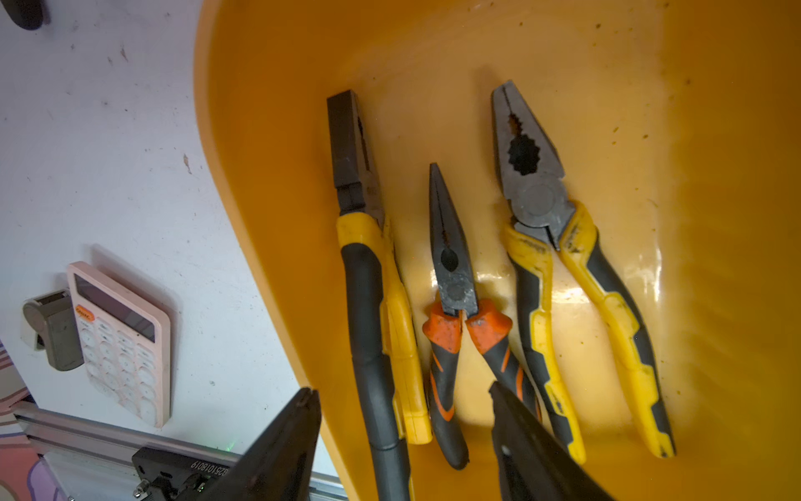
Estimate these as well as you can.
**If the shallow yellow plastic storage box at (660, 87) were pushed a little toward the right edge of the frame, would it get farther from the centre? Format: JSON**
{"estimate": "yes"}

**Could the gripper sweep through the whole right half of the photo and hit the yellow-and-black-handled steel combination pliers at (552, 220)? Format: JSON**
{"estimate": "yes"}

